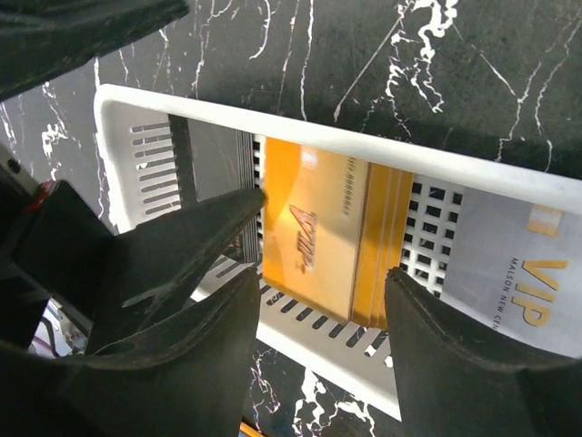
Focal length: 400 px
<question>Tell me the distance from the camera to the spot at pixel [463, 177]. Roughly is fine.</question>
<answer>~4 inches</answer>
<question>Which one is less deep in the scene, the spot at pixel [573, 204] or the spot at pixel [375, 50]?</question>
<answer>the spot at pixel [573, 204]</answer>
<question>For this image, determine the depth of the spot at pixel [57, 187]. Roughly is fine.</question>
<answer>~7 inches</answer>
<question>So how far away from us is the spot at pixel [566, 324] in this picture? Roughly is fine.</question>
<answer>~5 inches</answer>
